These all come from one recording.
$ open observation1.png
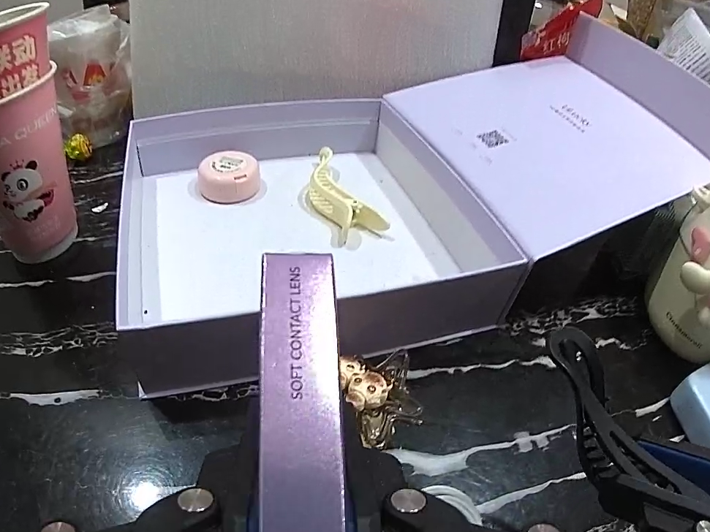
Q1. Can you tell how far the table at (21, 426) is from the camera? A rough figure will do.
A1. 210 millimeters.

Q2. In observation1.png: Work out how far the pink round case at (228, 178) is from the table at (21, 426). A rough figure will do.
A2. 225 millimeters.

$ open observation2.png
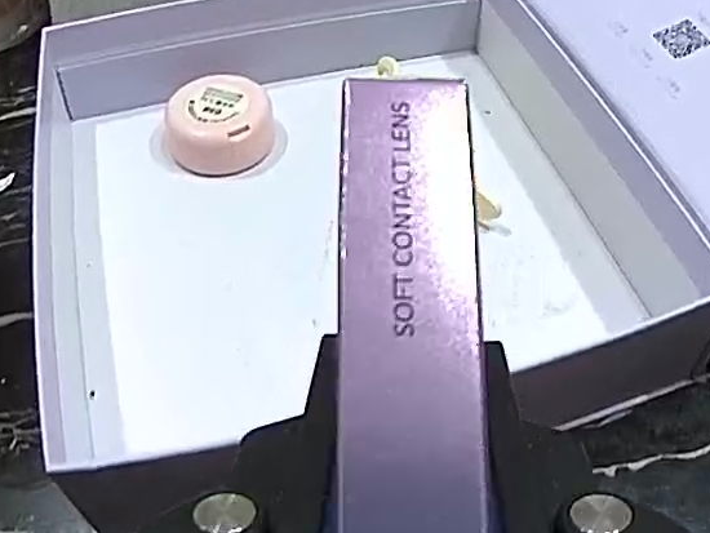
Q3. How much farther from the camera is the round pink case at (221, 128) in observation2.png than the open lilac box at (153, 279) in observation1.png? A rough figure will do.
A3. 54 millimeters.

